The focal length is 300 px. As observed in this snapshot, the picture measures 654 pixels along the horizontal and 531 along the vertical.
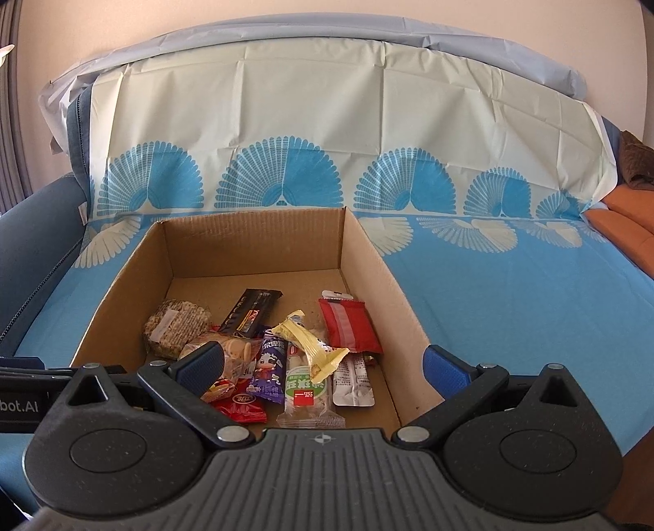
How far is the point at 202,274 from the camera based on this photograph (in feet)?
1.469

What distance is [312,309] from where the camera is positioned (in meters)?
0.396

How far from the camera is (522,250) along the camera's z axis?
597mm

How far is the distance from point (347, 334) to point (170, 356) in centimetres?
19.7

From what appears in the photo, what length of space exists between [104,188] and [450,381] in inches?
28.44

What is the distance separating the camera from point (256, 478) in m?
0.044

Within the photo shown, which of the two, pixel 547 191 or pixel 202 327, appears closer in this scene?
pixel 202 327

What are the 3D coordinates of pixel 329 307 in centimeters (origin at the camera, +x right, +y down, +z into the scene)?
(0.6, 3.7, 33.6)

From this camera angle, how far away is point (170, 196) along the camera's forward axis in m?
0.584

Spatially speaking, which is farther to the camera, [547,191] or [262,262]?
[547,191]

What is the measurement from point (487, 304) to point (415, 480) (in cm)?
47.3

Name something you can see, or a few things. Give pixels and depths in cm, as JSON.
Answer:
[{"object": "blue fan-patterned cloth", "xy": [511, 286], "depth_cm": 48.6}, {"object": "purple sachet", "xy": [270, 370], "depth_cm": 27.8}, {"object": "pale yellow wrapper", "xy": [311, 345], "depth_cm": 24.9}, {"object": "red pouch", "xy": [350, 327], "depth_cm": 31.2}, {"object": "green-labelled pack", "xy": [307, 394], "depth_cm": 25.0}]

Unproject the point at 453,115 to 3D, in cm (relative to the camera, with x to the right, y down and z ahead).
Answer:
(32.5, -39.7, 64.1)

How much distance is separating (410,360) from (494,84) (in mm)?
808

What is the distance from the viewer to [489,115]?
643 mm

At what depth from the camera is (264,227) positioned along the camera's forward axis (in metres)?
0.419

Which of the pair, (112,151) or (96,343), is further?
(112,151)

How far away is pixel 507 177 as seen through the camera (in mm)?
713
